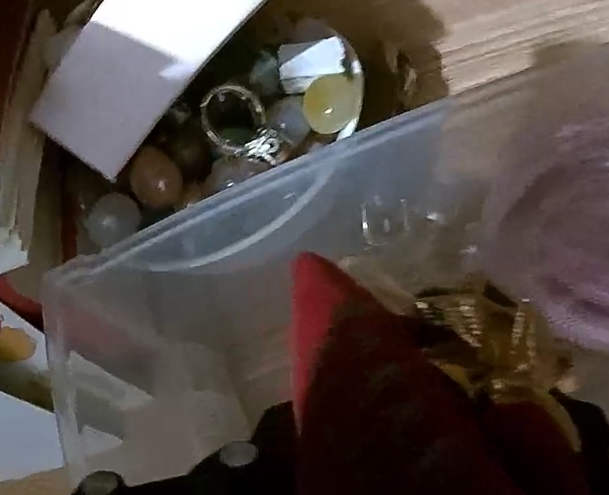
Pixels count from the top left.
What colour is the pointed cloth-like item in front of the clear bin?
It is dark red.
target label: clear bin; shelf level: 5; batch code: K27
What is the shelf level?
The shelf level is 5.
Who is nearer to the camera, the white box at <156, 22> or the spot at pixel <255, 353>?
The white box at <156, 22>
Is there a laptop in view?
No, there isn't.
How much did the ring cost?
I can't tell the ring's price from a photo.
